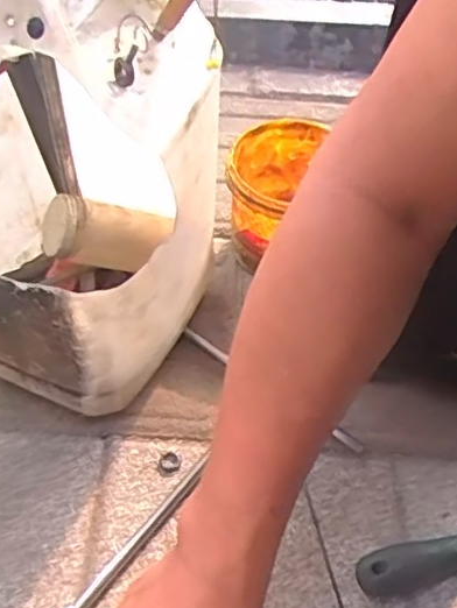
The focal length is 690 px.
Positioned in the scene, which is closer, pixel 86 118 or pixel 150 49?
pixel 150 49

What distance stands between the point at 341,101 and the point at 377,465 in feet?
1.70

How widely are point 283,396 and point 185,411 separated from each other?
259 millimetres

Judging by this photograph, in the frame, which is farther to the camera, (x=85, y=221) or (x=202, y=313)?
(x=202, y=313)

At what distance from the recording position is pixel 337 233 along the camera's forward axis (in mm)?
344

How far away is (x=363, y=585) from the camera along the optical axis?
512mm

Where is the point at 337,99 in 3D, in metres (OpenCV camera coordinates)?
(0.143, -0.268, 0.917)

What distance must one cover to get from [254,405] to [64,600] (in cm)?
25.4

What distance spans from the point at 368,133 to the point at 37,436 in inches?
15.60

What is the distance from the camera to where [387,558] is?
20.33 inches

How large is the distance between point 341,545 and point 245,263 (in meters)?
0.30

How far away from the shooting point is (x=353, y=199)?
33.7 cm

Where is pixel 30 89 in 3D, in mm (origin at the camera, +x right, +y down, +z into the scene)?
(-154, -168, 539)

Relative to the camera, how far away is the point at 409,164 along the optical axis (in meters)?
0.32

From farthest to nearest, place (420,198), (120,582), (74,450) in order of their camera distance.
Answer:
(74,450), (120,582), (420,198)

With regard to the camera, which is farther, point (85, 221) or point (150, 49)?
point (85, 221)

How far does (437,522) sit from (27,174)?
469mm

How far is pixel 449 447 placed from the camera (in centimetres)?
60.6

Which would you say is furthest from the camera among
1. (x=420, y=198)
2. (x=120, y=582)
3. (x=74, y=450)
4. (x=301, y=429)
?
(x=74, y=450)

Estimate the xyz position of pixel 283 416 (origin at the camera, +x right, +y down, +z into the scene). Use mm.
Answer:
(29, 60, 367)

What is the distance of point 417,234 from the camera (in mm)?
354

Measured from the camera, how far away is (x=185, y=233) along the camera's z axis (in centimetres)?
50.9

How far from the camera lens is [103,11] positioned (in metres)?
0.48
